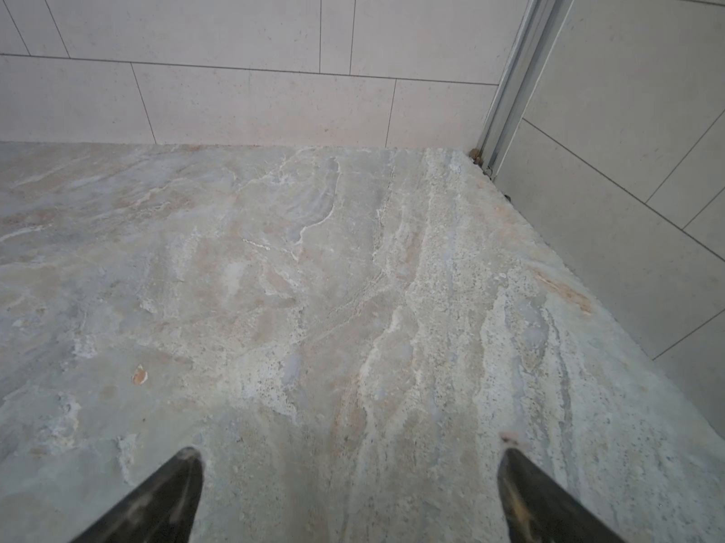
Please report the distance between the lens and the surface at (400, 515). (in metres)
The camera is 0.140 metres from the surface at (400, 515).
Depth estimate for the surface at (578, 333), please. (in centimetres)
23.8 centimetres.
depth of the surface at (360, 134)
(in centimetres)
Maybe 43.9 centimetres.
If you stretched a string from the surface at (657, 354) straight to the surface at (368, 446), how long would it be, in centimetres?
It comes to 28.1 centimetres.
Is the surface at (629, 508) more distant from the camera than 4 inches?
Yes.
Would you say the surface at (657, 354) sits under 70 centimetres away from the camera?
Yes.
